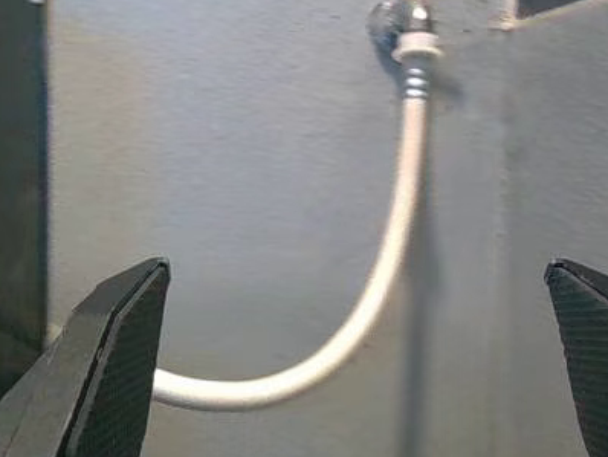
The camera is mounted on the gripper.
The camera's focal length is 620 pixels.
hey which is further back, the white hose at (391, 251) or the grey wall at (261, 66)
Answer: grey wall
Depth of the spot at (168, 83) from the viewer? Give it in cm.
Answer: 50.3
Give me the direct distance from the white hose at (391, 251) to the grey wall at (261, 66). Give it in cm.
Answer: 19.6
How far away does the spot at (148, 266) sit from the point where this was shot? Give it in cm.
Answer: 10.6
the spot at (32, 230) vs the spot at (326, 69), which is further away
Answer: spot at (326, 69)
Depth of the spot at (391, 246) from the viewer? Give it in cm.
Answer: 43.8
